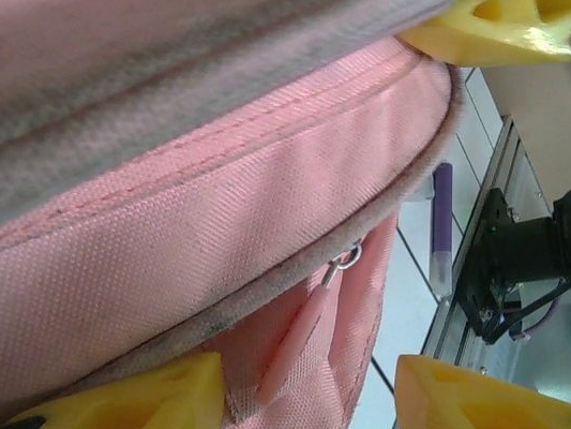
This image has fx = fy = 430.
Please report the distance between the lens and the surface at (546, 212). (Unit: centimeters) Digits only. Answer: 68.6
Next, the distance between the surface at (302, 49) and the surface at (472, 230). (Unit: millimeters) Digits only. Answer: 431
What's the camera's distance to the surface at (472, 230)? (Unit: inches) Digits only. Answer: 17.3
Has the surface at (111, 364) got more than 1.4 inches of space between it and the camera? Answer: Yes
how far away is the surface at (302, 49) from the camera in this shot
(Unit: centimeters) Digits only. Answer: 5.8
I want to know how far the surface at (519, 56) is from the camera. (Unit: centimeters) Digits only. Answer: 9.8
